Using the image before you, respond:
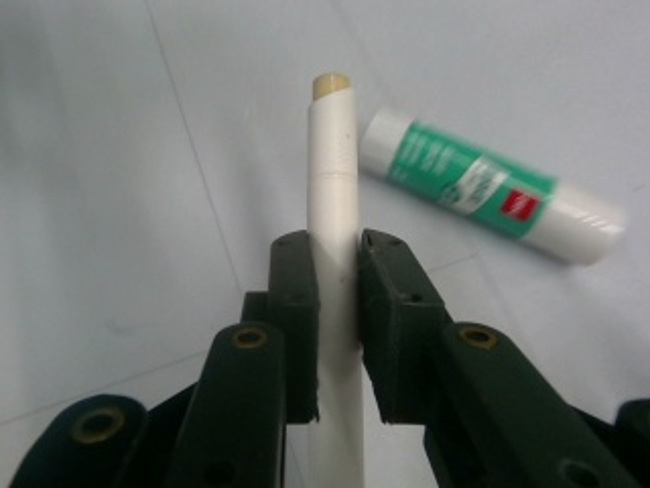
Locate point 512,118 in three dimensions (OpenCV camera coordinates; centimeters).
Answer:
(8.5, -5.7, 20.6)

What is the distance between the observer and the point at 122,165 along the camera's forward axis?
7.45 inches

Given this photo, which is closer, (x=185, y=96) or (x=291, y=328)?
(x=291, y=328)

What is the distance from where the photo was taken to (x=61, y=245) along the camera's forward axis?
0.569 ft

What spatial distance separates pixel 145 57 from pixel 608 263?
0.23 m

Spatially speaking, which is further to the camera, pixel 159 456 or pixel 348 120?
pixel 348 120

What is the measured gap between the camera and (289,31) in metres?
0.22

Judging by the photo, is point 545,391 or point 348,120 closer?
point 545,391

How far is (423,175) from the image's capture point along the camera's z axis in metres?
0.17

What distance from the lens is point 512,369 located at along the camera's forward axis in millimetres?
65

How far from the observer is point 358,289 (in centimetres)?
10.2

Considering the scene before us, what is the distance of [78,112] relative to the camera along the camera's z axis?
19.9 cm

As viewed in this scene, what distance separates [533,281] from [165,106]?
0.577 ft

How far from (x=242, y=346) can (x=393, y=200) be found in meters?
0.13

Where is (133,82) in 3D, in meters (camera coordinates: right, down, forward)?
(-0.093, -0.078, 0.207)

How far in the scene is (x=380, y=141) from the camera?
0.565 feet

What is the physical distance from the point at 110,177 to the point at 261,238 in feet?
0.24

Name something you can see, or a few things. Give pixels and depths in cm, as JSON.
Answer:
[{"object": "white table sheet", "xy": [70, 204], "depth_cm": 18.1}, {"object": "white stick", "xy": [334, 173], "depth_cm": 10.5}, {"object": "green-and-white glue stick", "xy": [486, 188], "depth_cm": 16.5}]
